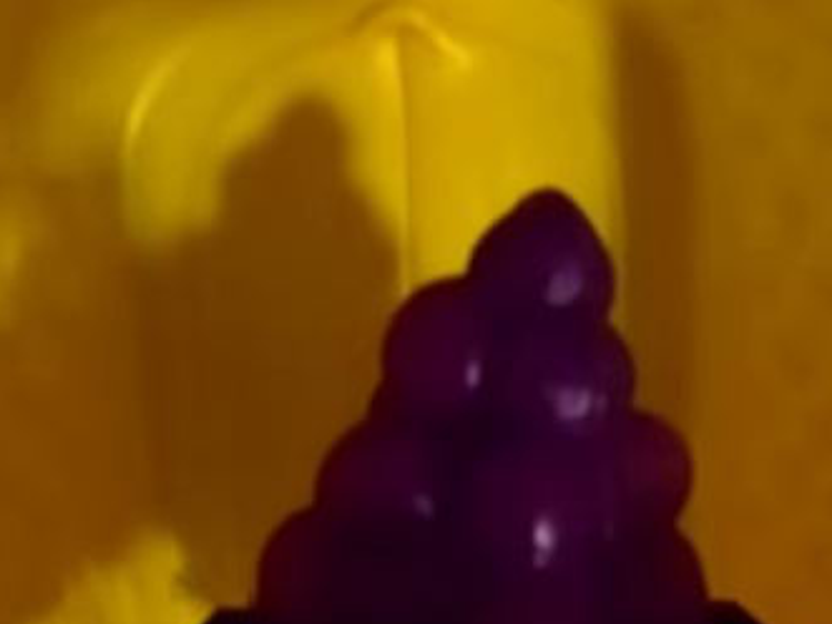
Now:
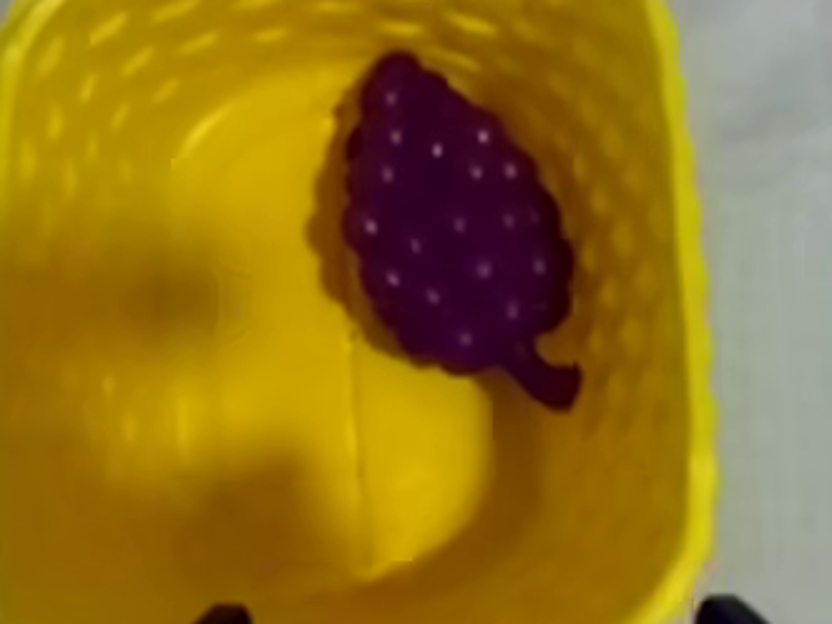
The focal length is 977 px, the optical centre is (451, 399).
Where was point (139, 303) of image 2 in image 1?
[72, 394]
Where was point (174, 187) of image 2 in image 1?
[115, 175]
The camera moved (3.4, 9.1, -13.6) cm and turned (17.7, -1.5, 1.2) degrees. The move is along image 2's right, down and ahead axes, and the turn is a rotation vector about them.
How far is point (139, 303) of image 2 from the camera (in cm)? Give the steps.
Same point in image 1: (72, 394)
Lens distortion: too large to triangulate
Depth by eye ≈ 31.8 cm
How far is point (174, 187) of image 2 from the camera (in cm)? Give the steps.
Same point in image 1: (115, 175)
Lens distortion: too large to triangulate
Depth by eye ≈ 33.2 cm
